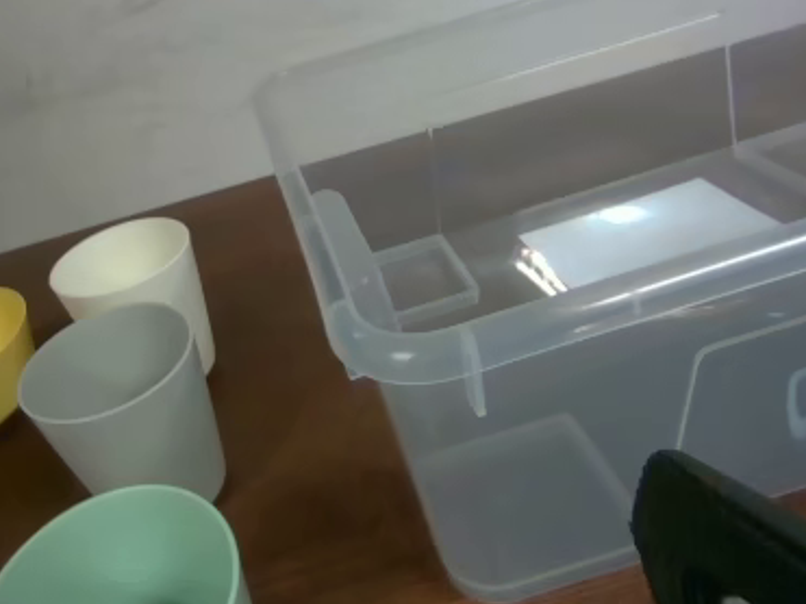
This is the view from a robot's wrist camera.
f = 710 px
Which way does the teal cup at (127, 568) travel if it's shoved outward, away from the photo's middle, left or right? Answer: Left.
One statement says the teal cup at (127, 568) is right of the image centre; another says it is left. Which should be rejected, the second or the first? Answer: The first.
